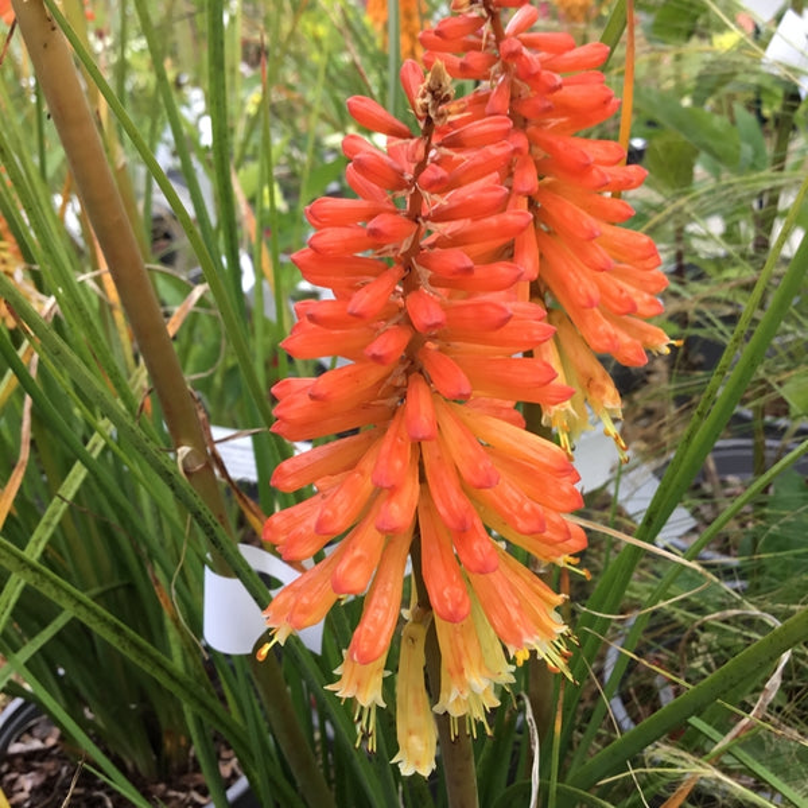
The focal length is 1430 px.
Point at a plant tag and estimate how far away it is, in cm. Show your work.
Pixel: (241, 610)
Edges: (202, 617), (299, 574)
Size in the image = √((299 - 202)² + (617 - 574)²) = 106 px
True size ≈ 2.4 cm
Depth = focal length × true size / size in the image = 1430 × 2.4 / 106 = 32.4 cm
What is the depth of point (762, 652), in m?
0.252
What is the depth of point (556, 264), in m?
0.312
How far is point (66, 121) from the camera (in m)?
0.281
